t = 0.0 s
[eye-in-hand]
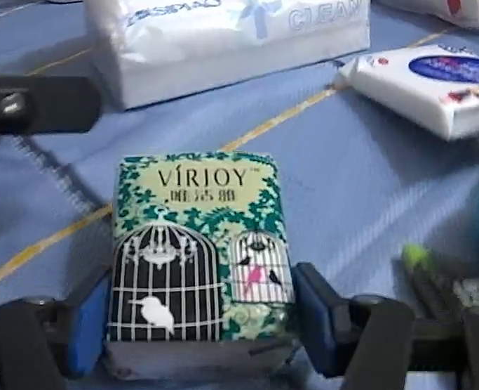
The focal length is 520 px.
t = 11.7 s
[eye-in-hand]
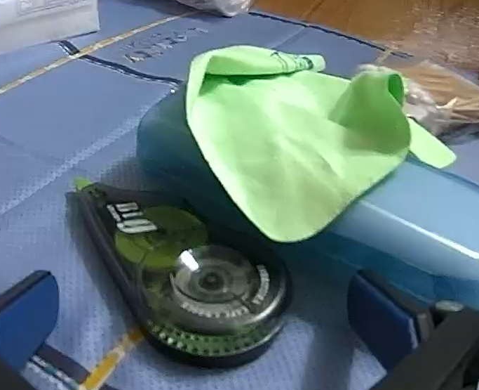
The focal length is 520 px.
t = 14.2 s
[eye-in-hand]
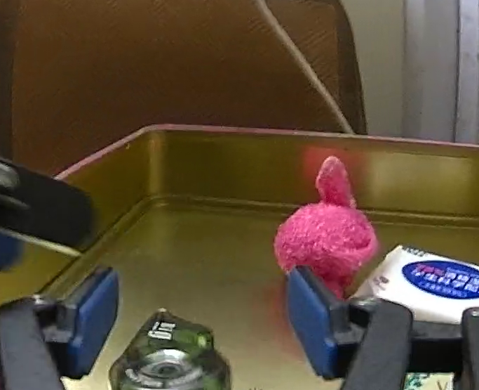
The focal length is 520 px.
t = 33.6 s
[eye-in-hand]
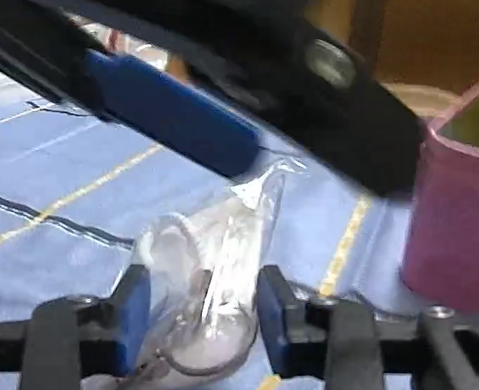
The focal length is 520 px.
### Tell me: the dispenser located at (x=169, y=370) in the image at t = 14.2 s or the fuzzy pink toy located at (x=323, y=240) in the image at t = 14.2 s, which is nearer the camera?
Should be the dispenser.

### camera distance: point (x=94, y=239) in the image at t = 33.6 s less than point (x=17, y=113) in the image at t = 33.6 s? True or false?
true

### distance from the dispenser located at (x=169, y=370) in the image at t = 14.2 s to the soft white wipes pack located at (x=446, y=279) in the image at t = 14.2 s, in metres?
About 0.18 metres apart.

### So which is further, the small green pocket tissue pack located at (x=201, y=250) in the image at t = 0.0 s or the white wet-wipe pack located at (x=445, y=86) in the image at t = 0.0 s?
It would be the white wet-wipe pack.

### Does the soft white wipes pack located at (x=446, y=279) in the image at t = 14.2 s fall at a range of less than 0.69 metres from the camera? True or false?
true

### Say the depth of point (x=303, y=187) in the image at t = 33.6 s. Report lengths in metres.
It's roughly 0.32 metres from the lens.

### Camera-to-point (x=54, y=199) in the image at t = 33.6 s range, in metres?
Point (x=54, y=199) in the image at t = 33.6 s sits about 0.28 metres away.

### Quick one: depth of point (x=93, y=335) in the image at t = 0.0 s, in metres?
Approximately 0.10 metres.

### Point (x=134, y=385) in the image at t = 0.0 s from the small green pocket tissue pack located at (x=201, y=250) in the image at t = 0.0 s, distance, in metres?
Estimated: 0.05 metres.

